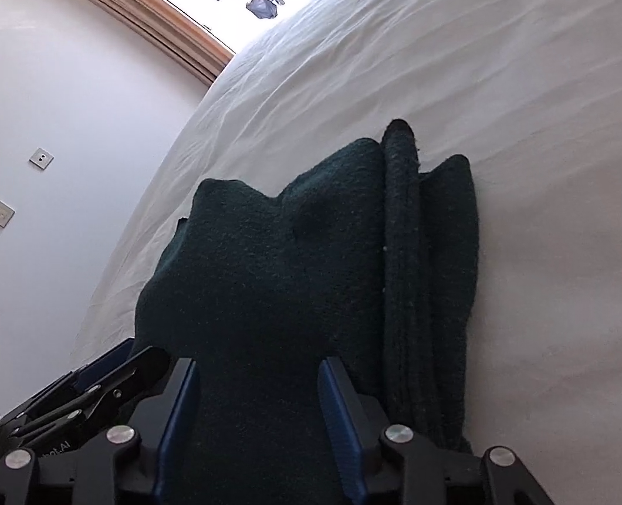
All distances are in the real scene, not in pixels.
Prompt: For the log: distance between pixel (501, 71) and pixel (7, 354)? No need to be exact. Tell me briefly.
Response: Straight line: 146 centimeters.

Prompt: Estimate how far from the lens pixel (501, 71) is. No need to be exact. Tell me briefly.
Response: I'd say 20 centimeters.

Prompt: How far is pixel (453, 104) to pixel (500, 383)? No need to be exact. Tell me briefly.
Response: My estimate is 18 centimeters.

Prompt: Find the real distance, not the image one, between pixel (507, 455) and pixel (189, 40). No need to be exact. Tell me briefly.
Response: About 264 centimeters, straight-line.

